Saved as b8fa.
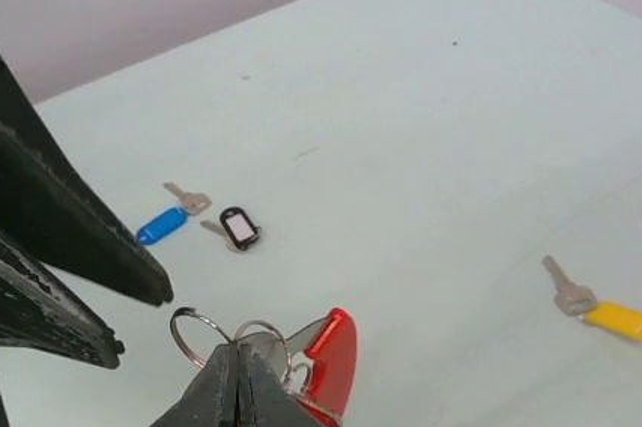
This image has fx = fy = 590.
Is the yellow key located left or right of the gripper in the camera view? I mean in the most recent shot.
right
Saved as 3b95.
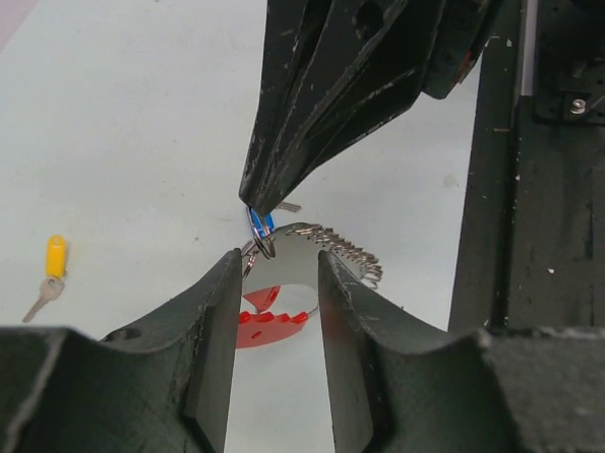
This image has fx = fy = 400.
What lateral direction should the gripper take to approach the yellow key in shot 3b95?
left
